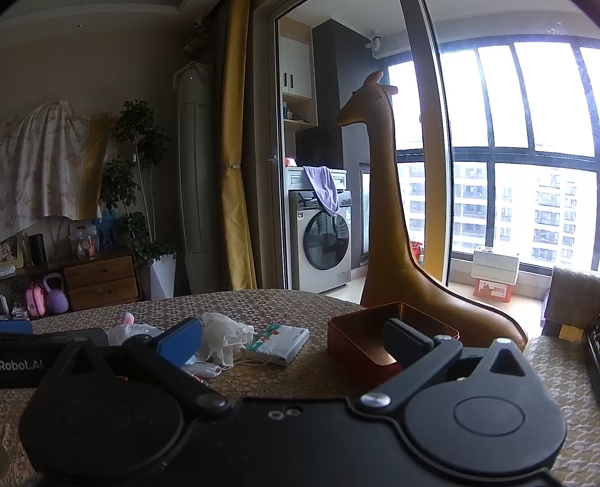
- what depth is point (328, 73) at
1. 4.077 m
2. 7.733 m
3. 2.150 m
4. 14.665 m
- 3
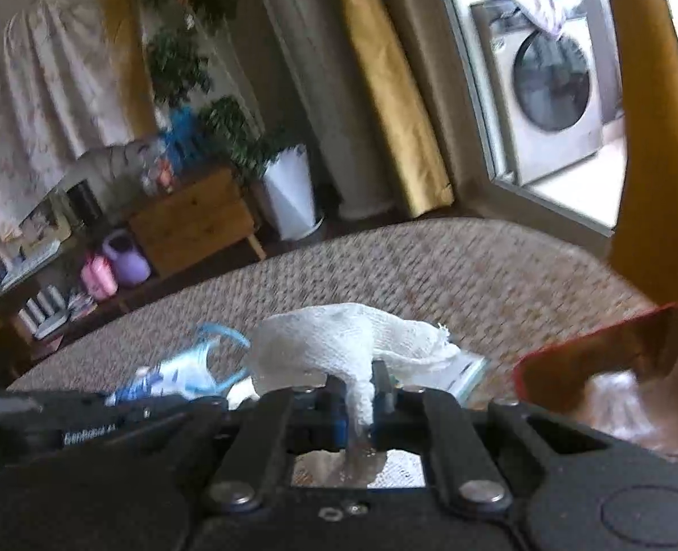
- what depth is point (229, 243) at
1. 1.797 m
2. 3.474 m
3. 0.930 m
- 1
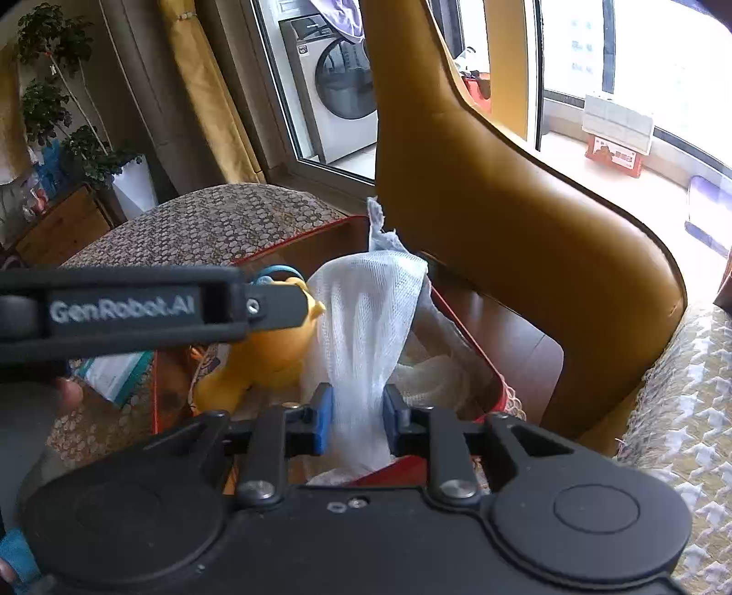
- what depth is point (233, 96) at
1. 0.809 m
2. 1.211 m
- 2
